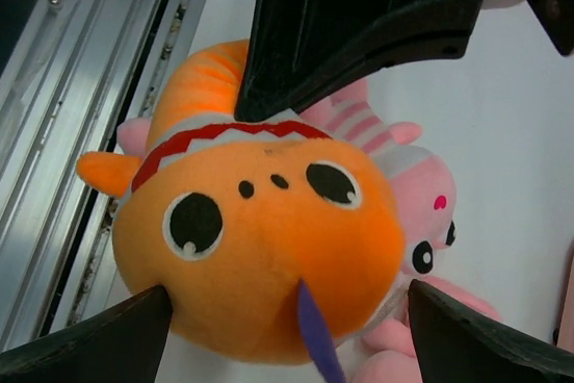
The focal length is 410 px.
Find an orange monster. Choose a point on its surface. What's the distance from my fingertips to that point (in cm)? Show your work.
Where the fingertips would meet: at (288, 293), depth: about 14.9 cm
Orange monster: at (266, 229), depth: about 13.7 cm
Forward = object depth - fingertip depth = 13.7 - 14.9 = -1.2 cm
Right of the fingertips: about -0.7 cm
Down from the fingertips: about -2.3 cm
Straight-line distance = sqrt(forward^2 + right^2 + down^2) = sqrt((-1.2)^2 + (-0.7)^2 + (-2.3)^2) = 2.7 cm
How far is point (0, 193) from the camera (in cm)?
31.4
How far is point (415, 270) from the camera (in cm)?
35.4
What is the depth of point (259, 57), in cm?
19.6
